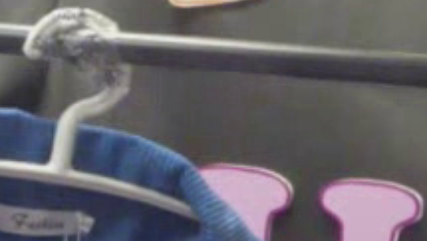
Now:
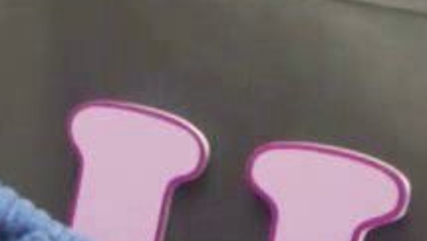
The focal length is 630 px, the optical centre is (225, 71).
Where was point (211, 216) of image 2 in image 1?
[299, 231]
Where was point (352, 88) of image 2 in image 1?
[380, 142]
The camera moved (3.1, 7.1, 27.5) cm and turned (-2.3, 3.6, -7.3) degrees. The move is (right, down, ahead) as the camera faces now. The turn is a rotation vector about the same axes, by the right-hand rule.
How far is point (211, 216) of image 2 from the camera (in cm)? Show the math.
Same point in image 1: (299, 231)
Lens distortion: too large to triangulate
Estimated depth ≈ 47.2 cm
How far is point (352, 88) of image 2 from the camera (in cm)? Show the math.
Same point in image 1: (380, 142)
Lens distortion: too large to triangulate
Estimated depth ≈ 46.5 cm
